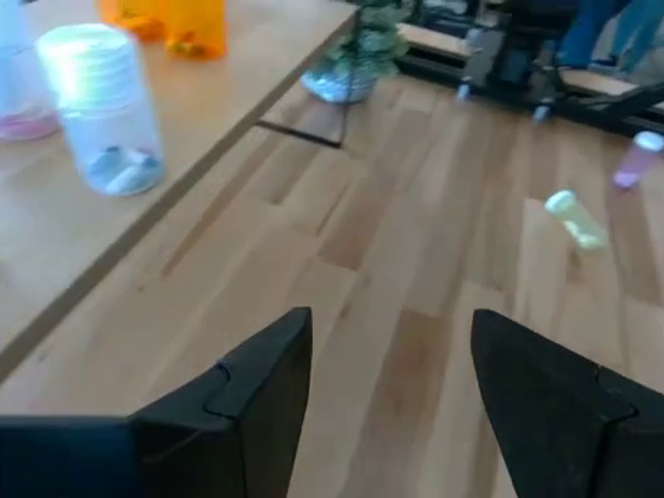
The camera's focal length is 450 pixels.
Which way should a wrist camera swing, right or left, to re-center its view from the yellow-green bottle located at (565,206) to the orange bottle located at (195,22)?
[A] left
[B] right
[A]
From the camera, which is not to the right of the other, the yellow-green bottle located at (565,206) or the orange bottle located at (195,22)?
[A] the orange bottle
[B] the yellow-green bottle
[A]
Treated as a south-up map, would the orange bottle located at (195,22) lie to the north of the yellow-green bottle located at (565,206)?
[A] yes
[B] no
[B]
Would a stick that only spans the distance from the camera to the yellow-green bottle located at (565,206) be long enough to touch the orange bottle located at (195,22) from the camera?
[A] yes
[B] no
[A]
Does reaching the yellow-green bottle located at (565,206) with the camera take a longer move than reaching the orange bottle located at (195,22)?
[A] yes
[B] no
[A]
